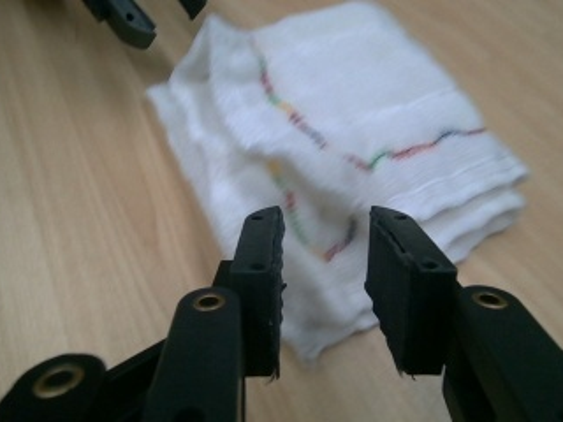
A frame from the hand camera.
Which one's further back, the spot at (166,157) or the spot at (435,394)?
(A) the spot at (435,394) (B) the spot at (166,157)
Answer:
(B) the spot at (166,157)
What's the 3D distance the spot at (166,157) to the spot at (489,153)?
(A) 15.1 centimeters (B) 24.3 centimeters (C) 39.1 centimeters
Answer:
(A) 15.1 centimeters
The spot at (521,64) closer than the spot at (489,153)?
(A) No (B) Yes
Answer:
(A) No
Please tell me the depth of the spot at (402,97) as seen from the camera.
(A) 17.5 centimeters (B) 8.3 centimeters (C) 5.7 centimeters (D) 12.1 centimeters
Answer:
(A) 17.5 centimeters
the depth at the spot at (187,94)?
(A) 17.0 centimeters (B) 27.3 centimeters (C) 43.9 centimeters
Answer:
(A) 17.0 centimeters
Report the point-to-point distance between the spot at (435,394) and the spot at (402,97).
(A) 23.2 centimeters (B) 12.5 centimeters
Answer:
(B) 12.5 centimeters
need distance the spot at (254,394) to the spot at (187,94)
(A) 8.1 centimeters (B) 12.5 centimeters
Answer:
(B) 12.5 centimeters
